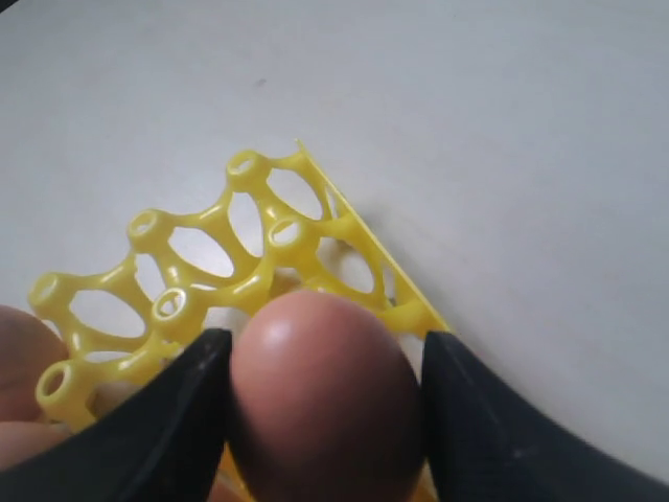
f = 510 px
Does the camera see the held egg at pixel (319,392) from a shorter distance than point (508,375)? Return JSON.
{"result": true}
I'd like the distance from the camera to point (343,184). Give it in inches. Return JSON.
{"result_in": 10.1}
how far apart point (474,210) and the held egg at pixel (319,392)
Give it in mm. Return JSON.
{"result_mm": 144}
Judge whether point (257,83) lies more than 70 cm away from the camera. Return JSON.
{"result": false}
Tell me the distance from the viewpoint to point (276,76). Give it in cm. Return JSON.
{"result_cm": 32.7}
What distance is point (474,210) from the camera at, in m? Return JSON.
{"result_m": 0.220}
